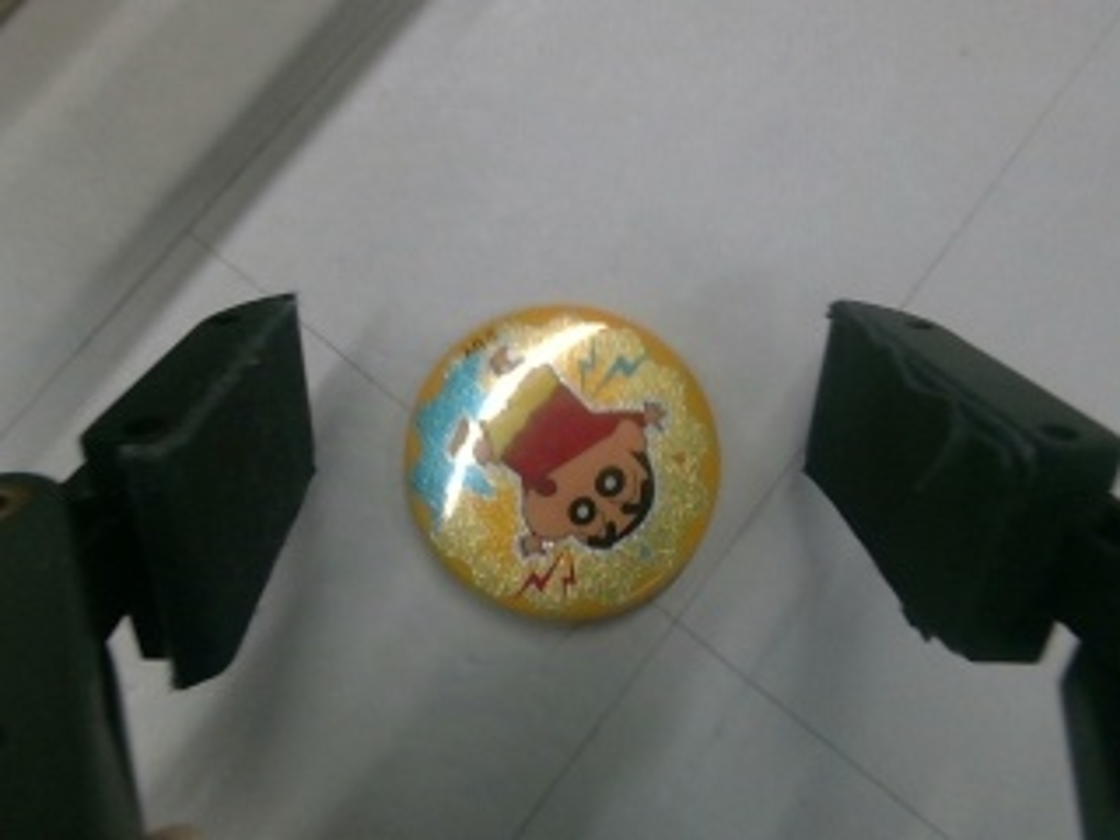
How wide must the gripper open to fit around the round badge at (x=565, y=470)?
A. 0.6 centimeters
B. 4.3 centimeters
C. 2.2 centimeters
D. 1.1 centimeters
B.

